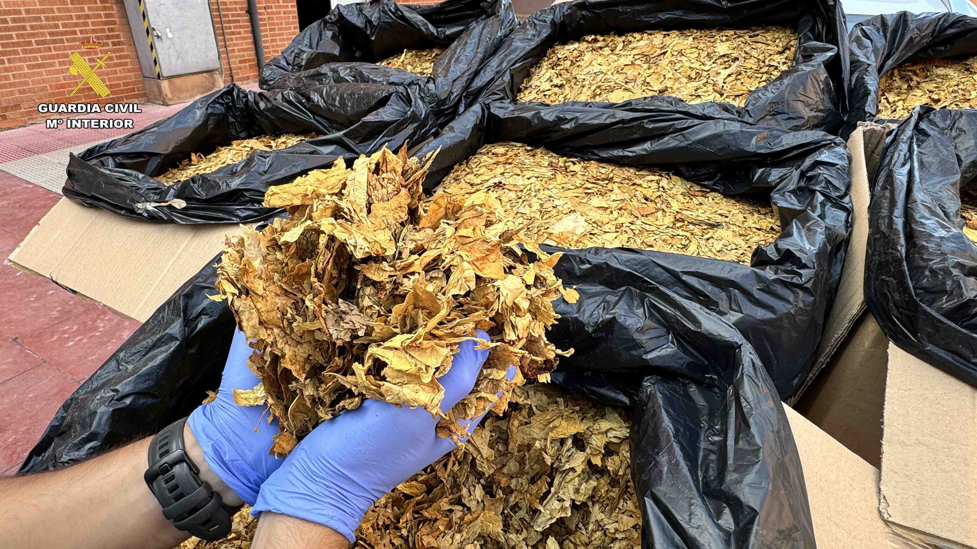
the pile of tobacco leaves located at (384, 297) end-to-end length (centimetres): 23.8
